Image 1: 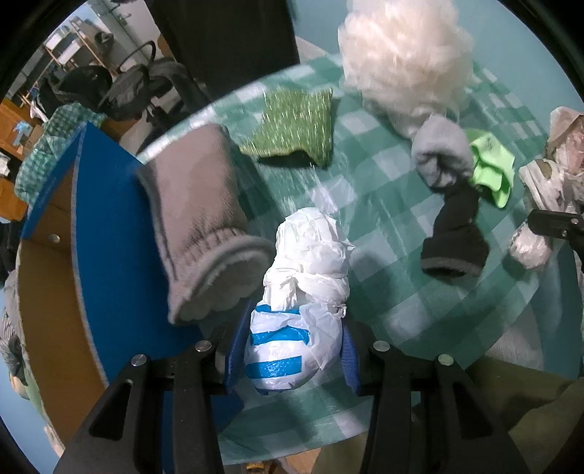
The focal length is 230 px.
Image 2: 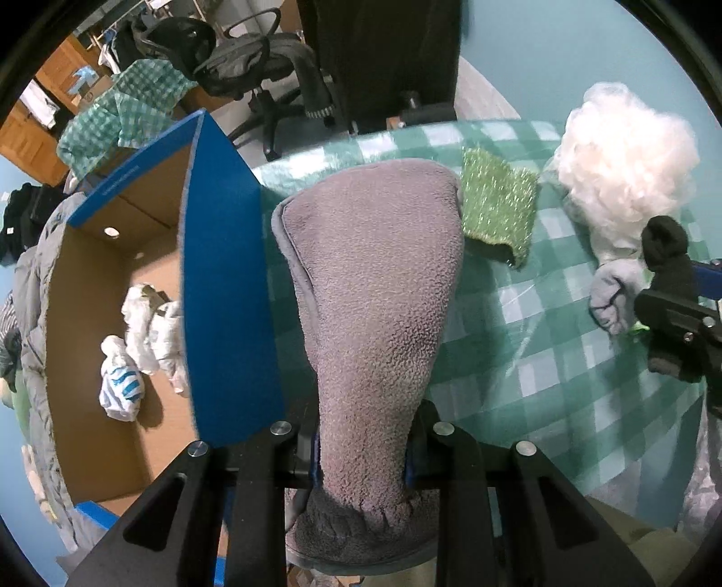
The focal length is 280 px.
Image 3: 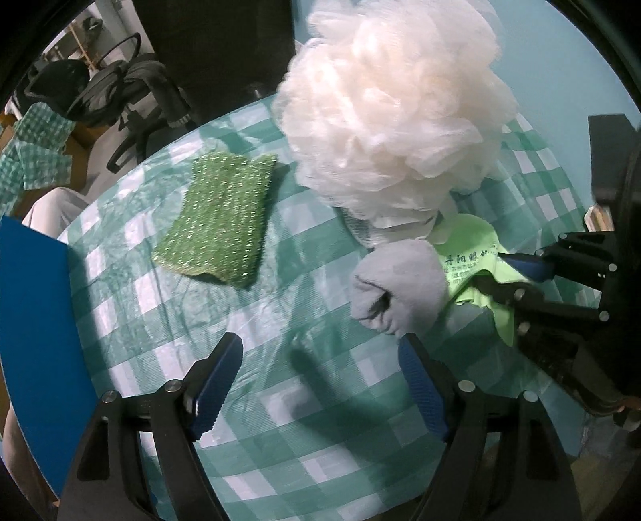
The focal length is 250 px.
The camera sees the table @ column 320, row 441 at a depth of 147 mm.
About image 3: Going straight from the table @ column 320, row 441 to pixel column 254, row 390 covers 61 mm.
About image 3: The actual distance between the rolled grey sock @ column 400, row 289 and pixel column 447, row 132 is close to 84 mm.
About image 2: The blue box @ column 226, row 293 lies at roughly 171 mm from the camera.
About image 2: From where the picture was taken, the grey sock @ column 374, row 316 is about 90 mm away.
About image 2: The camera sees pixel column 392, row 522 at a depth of 72 mm.
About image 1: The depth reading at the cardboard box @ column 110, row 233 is 126 mm.
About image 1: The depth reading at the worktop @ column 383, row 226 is 181 mm.
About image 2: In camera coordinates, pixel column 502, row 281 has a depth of 207 mm.
